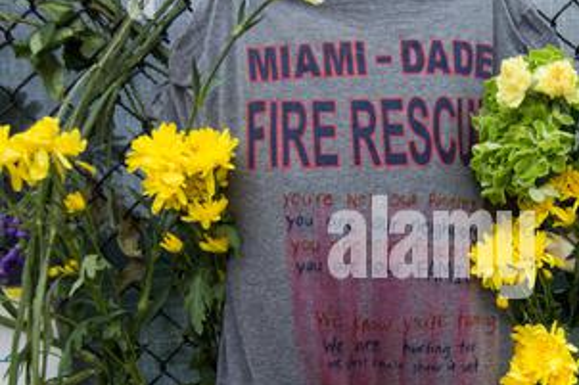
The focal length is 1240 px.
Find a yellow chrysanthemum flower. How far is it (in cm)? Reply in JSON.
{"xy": [539, 372], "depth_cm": 151.8}
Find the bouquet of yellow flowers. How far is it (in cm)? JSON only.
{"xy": [547, 257], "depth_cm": 155.1}
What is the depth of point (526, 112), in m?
1.504
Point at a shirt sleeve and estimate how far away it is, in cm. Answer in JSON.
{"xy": [518, 22], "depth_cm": 157.2}
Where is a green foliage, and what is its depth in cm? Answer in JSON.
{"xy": [520, 146], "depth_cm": 148.9}
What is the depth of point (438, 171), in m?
1.519
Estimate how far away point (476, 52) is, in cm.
152.9
